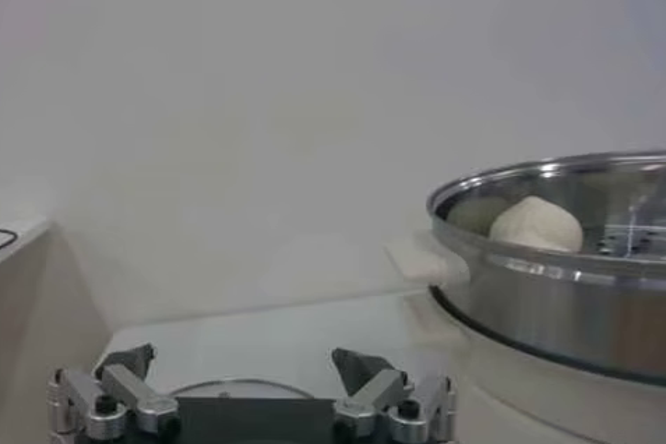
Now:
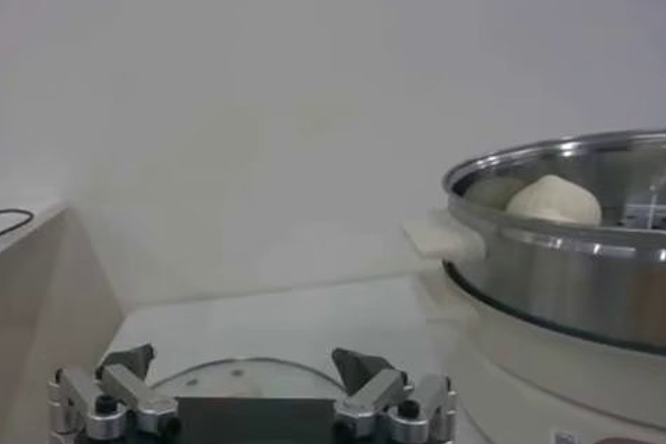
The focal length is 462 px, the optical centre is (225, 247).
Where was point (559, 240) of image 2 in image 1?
[541, 267]
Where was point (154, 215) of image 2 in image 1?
[140, 234]
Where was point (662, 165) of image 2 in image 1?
[639, 186]
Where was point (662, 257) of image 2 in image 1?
[641, 286]
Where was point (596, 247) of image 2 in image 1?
[577, 275]
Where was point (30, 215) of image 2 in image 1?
[13, 235]
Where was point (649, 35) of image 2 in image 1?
[623, 58]
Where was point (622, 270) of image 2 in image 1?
[602, 297]
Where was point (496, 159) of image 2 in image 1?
[478, 181]
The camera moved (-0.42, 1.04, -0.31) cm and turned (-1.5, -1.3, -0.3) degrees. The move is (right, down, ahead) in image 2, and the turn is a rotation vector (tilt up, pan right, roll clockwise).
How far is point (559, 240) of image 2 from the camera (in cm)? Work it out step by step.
Same point in image 1: (541, 267)
Lens distortion: small
With the camera's turn undone = (541, 267) rotated by (1.5, 1.3, 0.3) degrees = (556, 257)
Disparity in y = 257 - 240 = 17 px
Pixels from centre = 257 - 247 = 10 px
Depth = (focal length × move down - pixels from centre × move ahead) / disparity = (462 × 1.04 - 10 × (-0.31)) / 17 = (480.48 - (-3.1)) / 17 = 483.58 / 17 = 28.4 cm
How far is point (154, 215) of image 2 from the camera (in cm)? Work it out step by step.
Same point in image 1: (140, 234)
Lens distortion: small
With the camera's turn undone = (140, 234) rotated by (1.5, 1.3, 0.3) degrees = (151, 222)
Disparity in y = 222 - 215 = 7 px, too small to triangulate
Depth ≈ 75.4 cm
